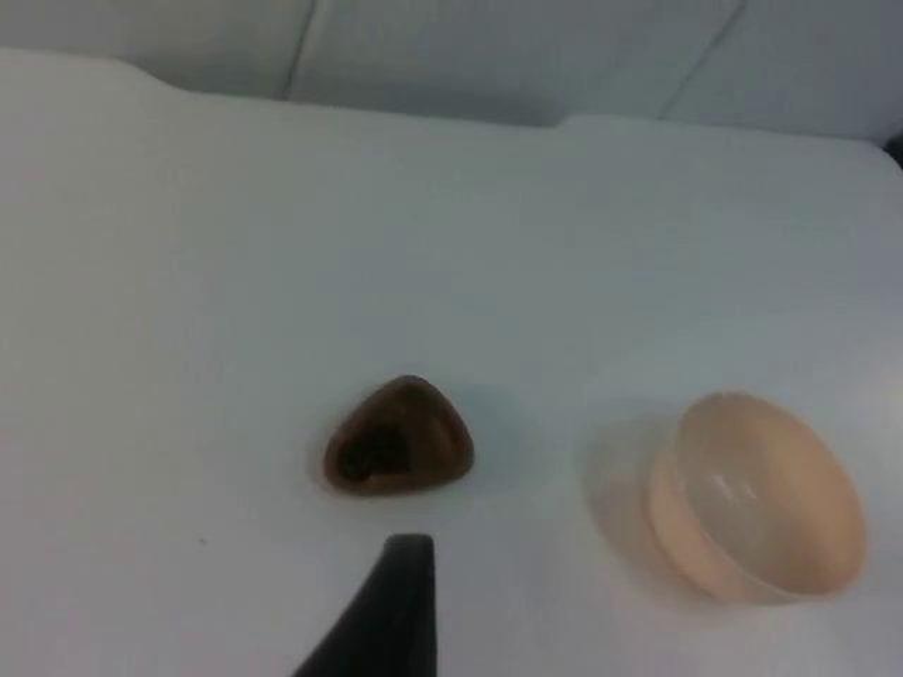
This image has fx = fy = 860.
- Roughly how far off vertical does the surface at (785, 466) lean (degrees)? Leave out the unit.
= 15
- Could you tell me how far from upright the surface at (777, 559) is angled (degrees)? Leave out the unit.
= 42
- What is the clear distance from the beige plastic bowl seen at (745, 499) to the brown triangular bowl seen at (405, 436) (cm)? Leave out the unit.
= 12
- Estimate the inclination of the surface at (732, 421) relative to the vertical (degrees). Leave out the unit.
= 17
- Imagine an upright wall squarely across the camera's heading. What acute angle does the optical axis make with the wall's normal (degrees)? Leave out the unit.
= 45
